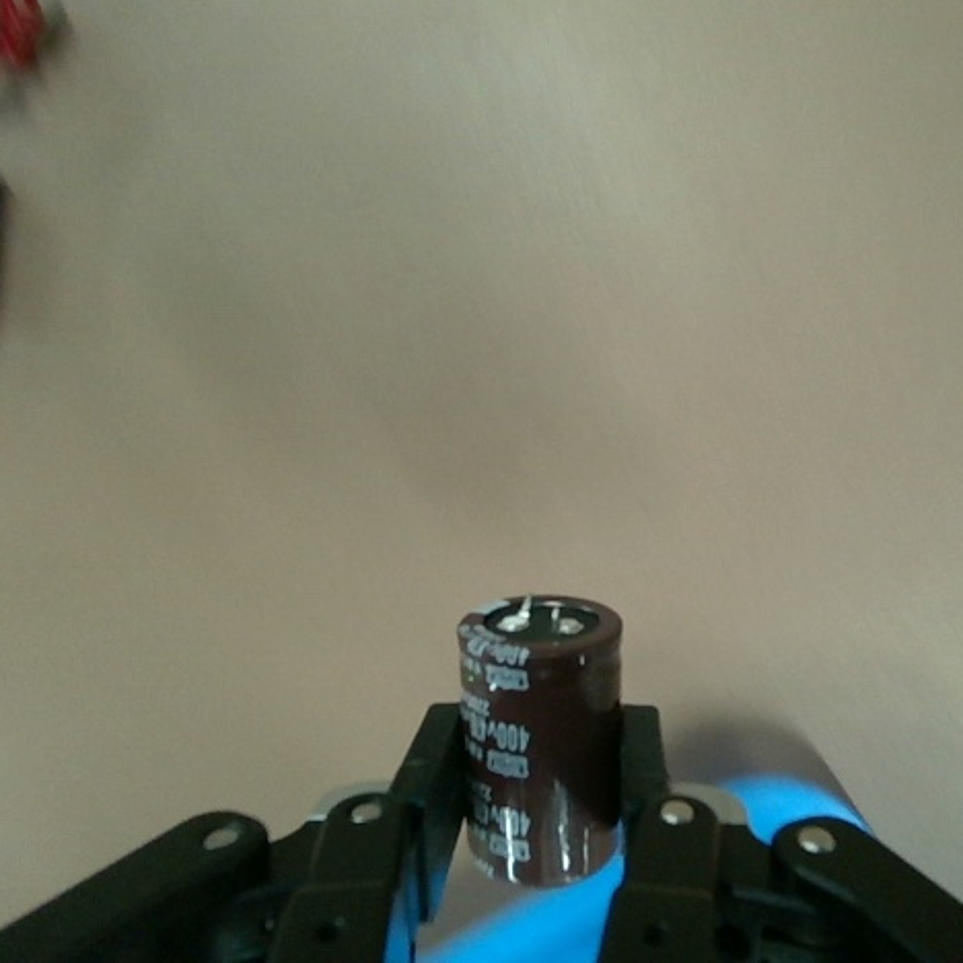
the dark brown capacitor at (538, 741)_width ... 0.03 m
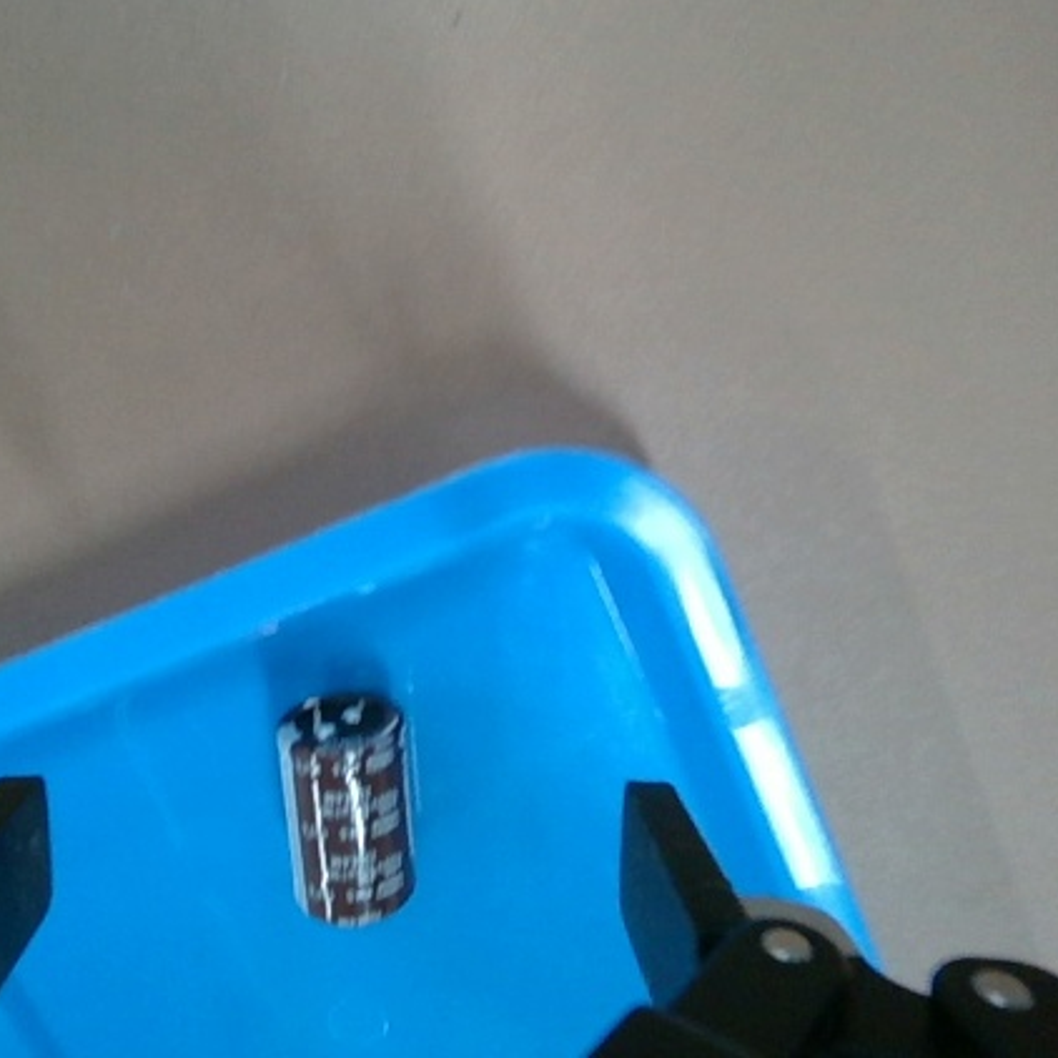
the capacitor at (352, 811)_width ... 0.03 m
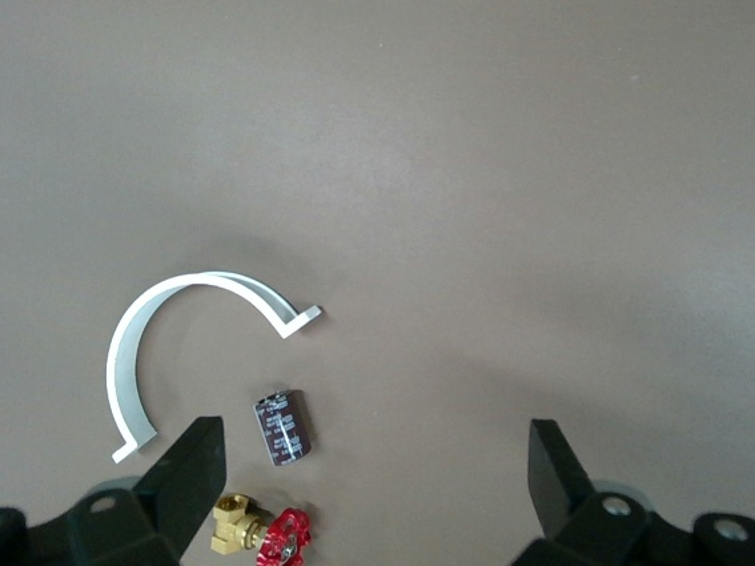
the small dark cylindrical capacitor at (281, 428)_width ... 0.03 m
